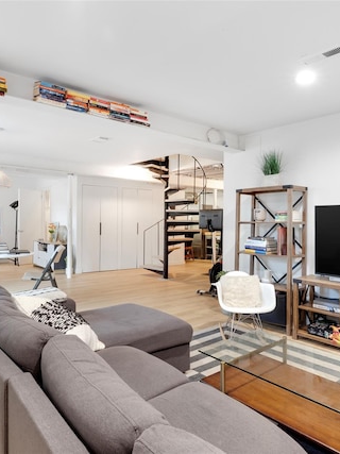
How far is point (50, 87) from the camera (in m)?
3.065
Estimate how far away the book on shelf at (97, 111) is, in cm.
336.7
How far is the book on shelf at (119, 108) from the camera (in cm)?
353.0
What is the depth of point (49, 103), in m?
3.067
